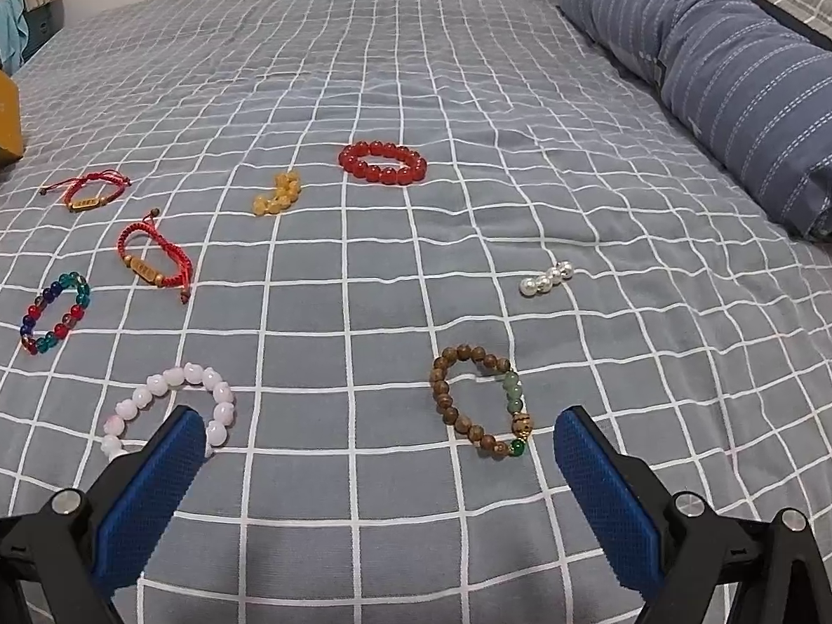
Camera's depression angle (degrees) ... 49
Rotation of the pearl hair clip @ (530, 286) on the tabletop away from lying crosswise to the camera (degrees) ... 32
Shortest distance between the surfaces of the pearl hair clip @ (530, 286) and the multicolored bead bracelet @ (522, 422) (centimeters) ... 5.7
